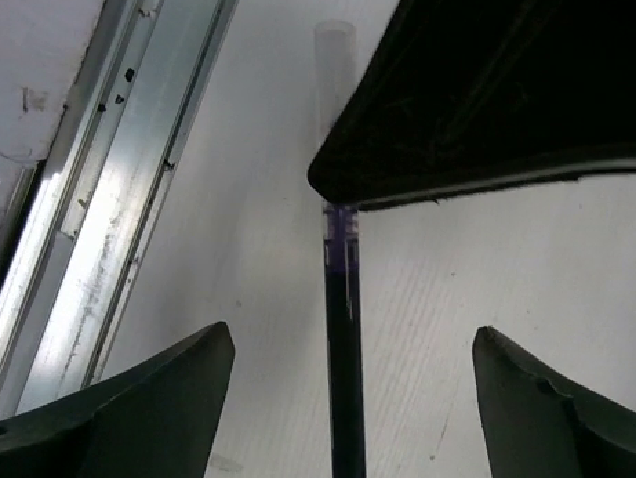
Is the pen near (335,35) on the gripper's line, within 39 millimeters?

Yes.

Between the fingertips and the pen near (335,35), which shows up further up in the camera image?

In the camera image, the pen near (335,35) appears further up.

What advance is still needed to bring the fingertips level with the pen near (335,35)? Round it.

Around 6 inches to go.

